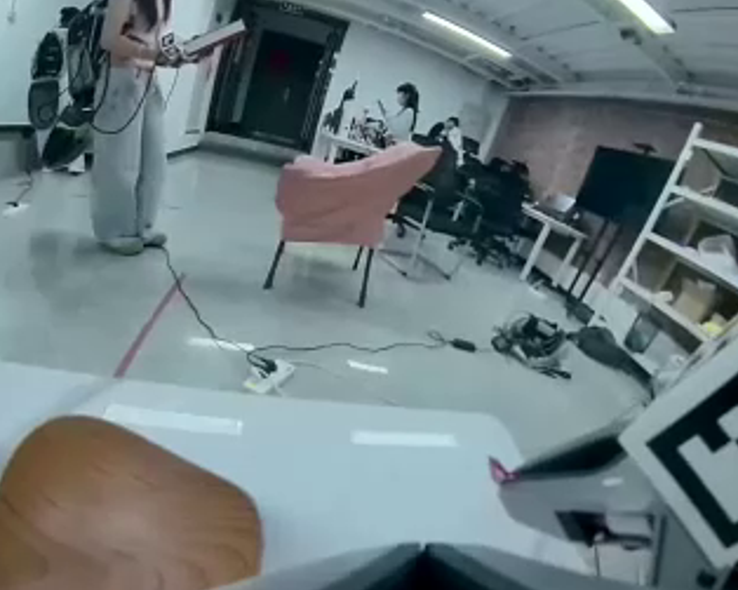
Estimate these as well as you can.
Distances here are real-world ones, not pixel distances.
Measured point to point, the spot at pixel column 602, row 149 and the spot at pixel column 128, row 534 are 4.3 meters apart.
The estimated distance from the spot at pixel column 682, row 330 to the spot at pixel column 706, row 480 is 3.1 meters.
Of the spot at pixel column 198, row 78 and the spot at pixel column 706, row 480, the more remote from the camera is the spot at pixel column 198, row 78.
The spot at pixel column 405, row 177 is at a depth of 1.7 meters.
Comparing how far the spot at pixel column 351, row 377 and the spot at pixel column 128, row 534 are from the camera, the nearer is the spot at pixel column 128, row 534.
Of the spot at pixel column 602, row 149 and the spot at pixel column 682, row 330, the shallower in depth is the spot at pixel column 682, row 330.
